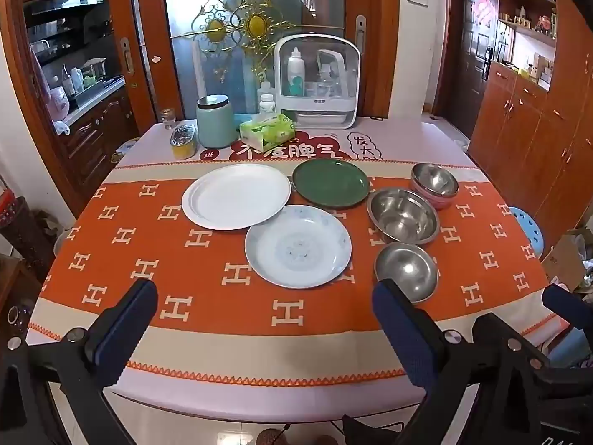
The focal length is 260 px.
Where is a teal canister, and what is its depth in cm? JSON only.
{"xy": [215, 120], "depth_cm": 65.7}
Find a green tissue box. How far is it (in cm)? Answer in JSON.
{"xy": [267, 130], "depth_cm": 66.3}
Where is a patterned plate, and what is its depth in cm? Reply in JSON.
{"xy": [298, 245], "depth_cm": 44.1}
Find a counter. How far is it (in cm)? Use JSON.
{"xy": [197, 347], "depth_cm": 32.0}
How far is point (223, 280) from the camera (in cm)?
40.3
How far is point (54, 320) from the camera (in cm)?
32.9
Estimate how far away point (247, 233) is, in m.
0.436
